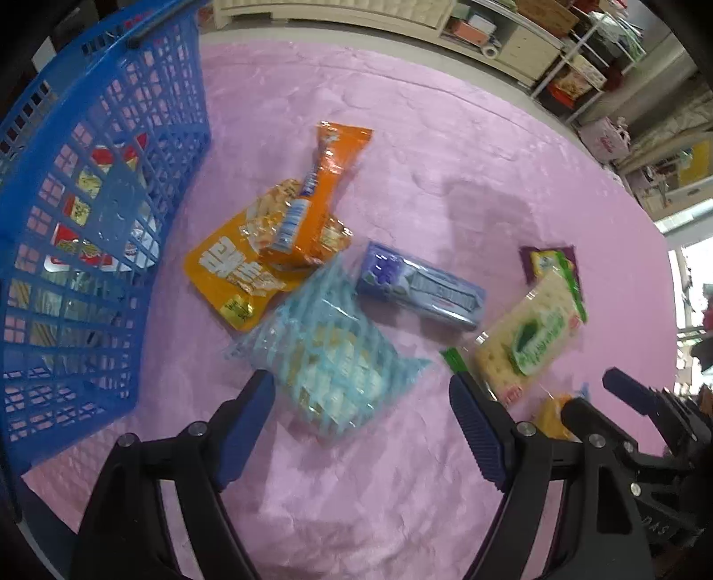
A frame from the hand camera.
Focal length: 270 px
Quick one: depth of the spot at [335, 184]? Use cm.
Answer: 14.0 cm
Quick one: depth of the spot at [219, 430]? Use cm.
Answer: 6.8 cm
Quick one: depth of the spot at [154, 341]? Use cm.
Answer: 12.8 cm
Quick one: depth of the spot at [204, 312]? Use cm.
Answer: 13.8 cm
Quick one: depth of the spot at [299, 321]? Use cm.
Answer: 11.5 cm
Quick one: depth of the spot at [469, 466]? Use cm.
Answer: 14.8 cm
